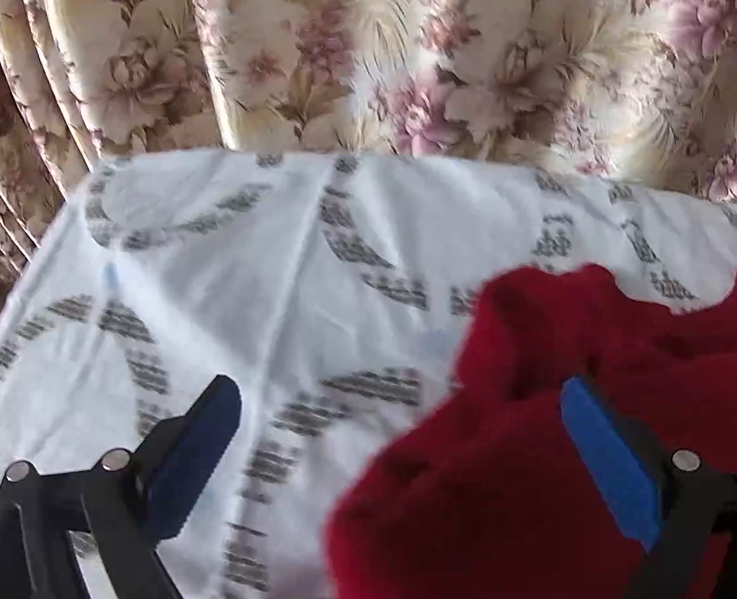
What's the range from the camera to the spot at pixel (446, 285)? Answer in a sentence. -> I'd say 21.2 cm.
Report the depth value at the spot at pixel (75, 127). Answer in a sentence. -> It's roughly 42.3 cm from the lens.
Report the depth value at the spot at pixel (181, 250). Tell me briefly. -> Around 22.2 cm.
How far does the camera sit from the spot at pixel (271, 311)? Tell me briefly. -> Close to 20.3 cm.
